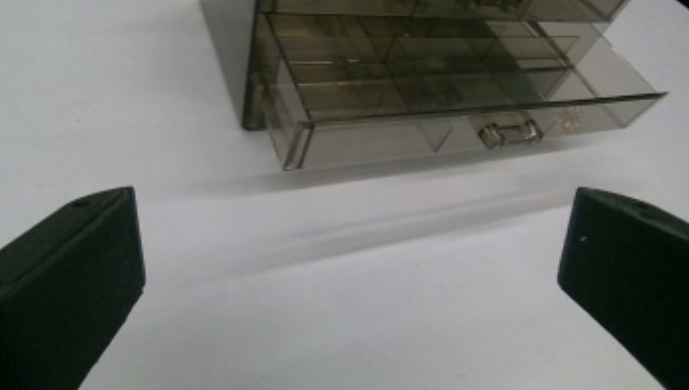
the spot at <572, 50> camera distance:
0.29 m
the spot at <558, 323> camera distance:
0.22 m
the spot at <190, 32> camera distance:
0.28 m
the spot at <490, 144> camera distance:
0.21 m
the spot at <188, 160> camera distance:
0.22 m
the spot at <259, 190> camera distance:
0.22 m
